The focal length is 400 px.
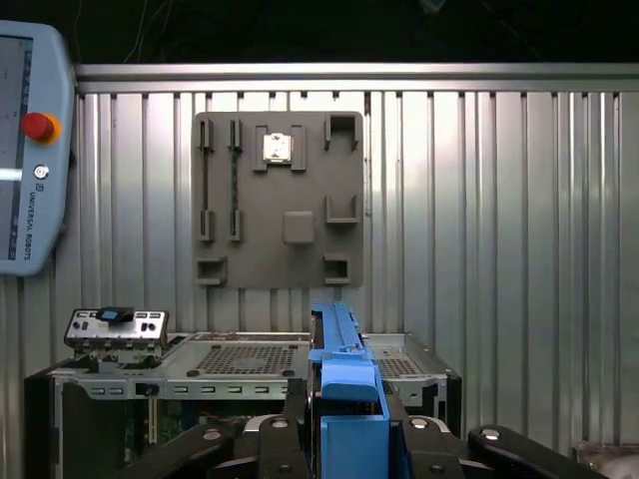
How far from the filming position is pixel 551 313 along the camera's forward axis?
502 millimetres

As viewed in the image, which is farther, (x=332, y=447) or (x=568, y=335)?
(x=568, y=335)

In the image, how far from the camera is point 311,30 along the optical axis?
1329 millimetres

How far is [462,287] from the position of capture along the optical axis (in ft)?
1.642

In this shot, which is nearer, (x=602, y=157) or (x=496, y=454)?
(x=496, y=454)

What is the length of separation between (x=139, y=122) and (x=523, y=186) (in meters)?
0.494

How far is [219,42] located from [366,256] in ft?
3.800

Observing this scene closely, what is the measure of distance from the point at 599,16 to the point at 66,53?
5.369 ft

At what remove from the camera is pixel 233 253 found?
486mm

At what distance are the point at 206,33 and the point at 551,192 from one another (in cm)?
125.2

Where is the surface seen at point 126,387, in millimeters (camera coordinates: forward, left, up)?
(320, 158, -117)

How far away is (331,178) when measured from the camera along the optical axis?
0.488 meters

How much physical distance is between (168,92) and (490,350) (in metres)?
0.524

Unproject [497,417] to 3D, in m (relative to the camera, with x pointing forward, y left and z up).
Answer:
(0.502, -0.229, -0.222)

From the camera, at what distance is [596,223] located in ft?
1.652

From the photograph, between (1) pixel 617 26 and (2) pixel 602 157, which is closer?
(2) pixel 602 157

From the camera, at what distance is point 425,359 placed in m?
0.393

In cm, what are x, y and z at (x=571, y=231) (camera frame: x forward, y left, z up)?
(50.3, -32.4, 1.8)

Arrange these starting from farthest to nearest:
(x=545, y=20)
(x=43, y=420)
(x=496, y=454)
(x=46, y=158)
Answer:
(x=545, y=20), (x=46, y=158), (x=43, y=420), (x=496, y=454)

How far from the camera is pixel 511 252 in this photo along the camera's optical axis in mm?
502

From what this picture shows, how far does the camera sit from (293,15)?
1326 mm

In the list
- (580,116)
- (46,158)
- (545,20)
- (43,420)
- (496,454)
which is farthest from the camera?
(545,20)

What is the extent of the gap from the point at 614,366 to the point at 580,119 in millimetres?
322
